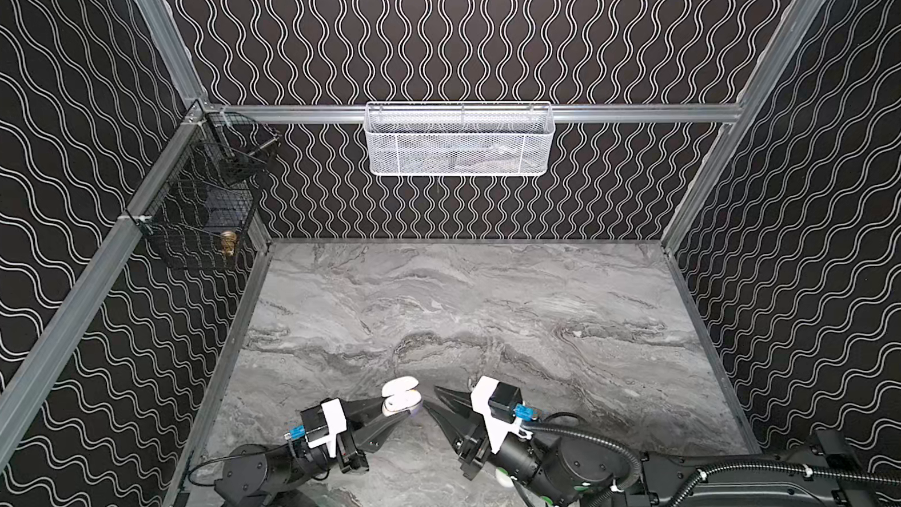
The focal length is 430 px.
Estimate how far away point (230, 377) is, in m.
0.963
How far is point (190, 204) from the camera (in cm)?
93.4
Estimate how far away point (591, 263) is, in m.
1.178
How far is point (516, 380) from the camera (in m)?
0.961
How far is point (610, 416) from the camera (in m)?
0.910
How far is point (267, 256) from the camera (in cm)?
122.6
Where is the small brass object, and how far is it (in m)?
(227, 238), 0.825 m
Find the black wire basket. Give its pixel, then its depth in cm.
(212, 179), 101.8 cm
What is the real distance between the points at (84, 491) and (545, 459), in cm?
69.0
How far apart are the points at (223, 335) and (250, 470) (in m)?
0.693
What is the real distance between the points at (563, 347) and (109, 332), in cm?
89.2
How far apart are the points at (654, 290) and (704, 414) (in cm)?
33.5
